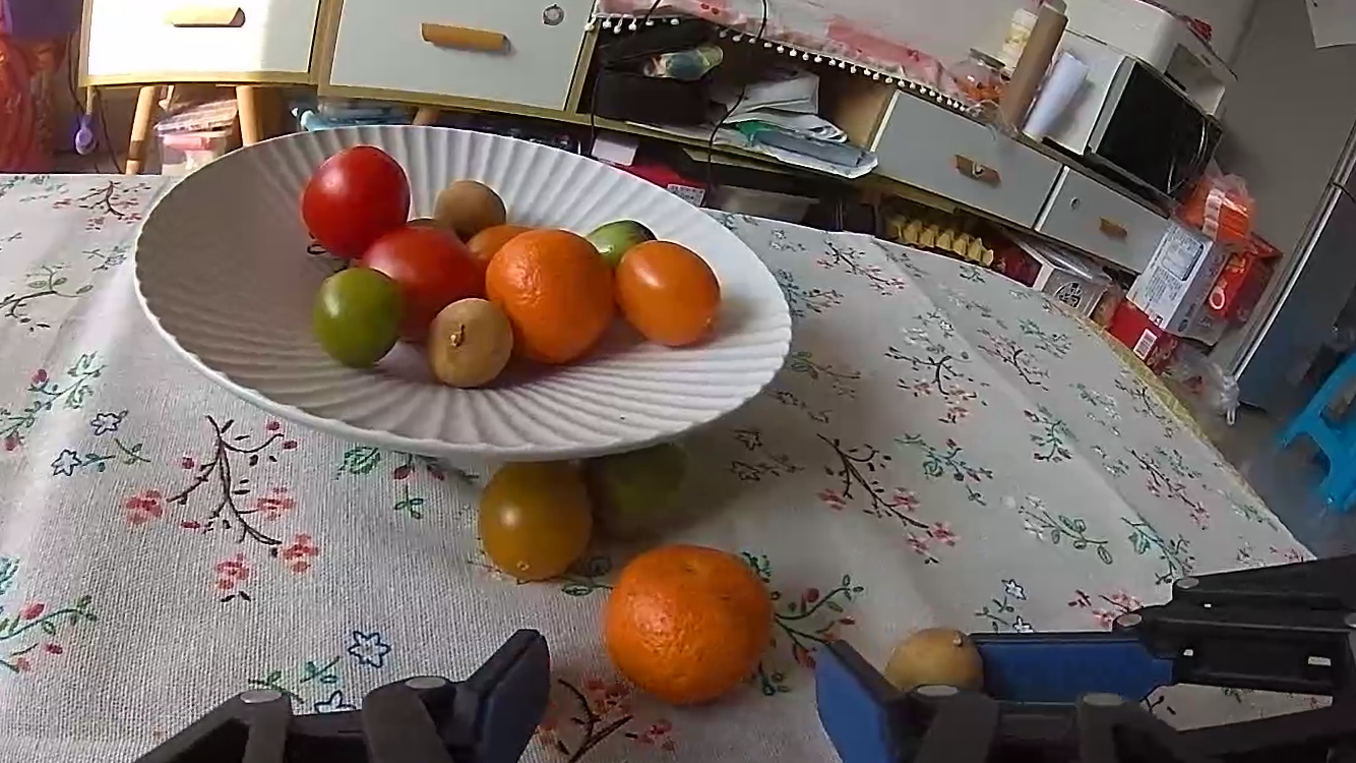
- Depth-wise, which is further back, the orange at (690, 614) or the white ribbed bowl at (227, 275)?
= white ribbed bowl
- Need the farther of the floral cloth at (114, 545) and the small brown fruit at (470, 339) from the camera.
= small brown fruit
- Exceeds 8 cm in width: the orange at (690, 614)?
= no
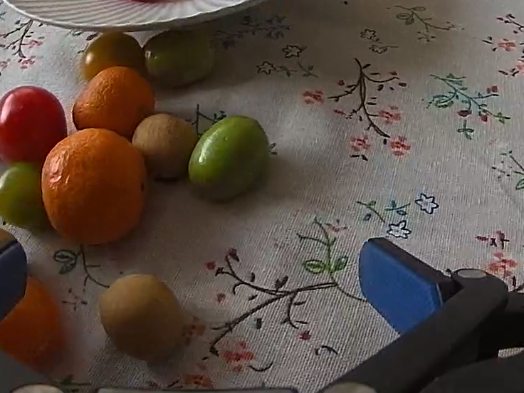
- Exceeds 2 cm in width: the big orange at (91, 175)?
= yes
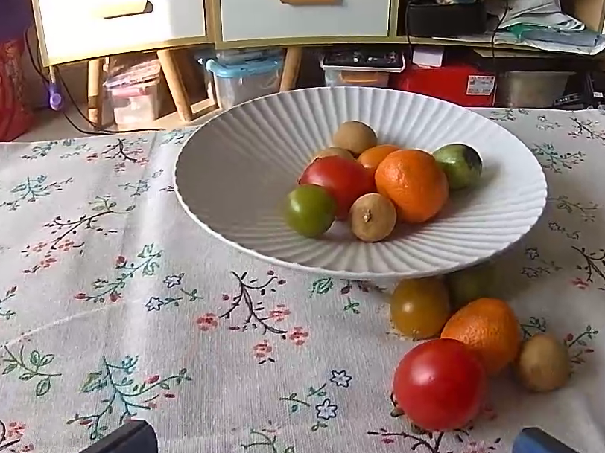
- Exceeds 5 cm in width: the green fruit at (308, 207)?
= no
